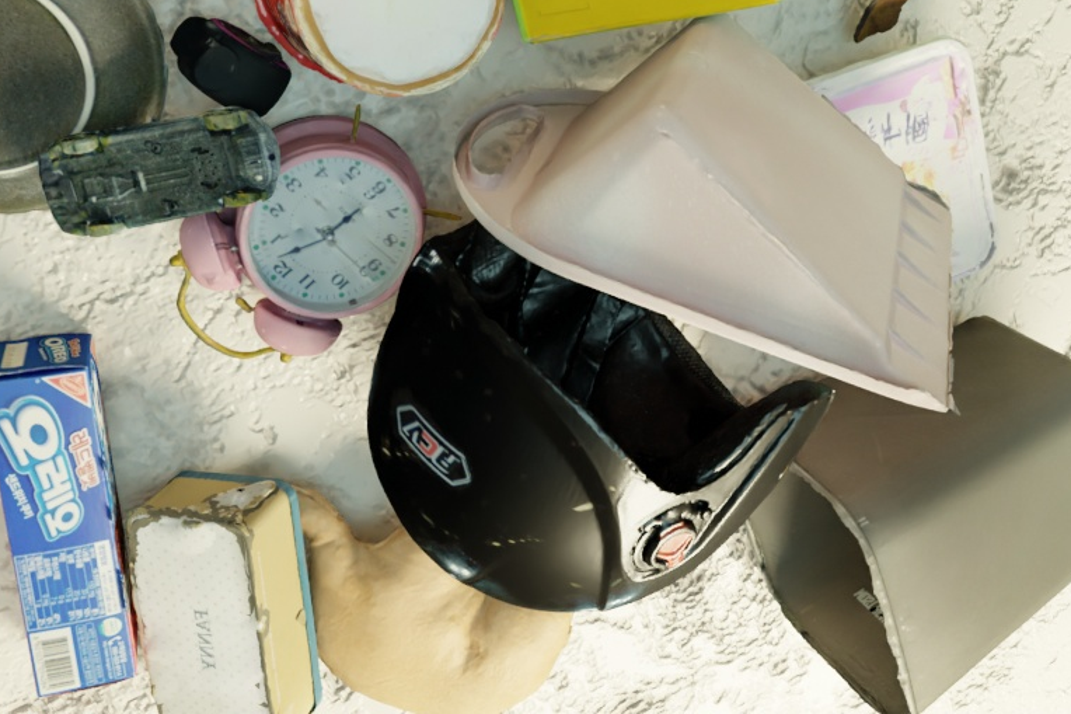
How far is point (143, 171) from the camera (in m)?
0.664
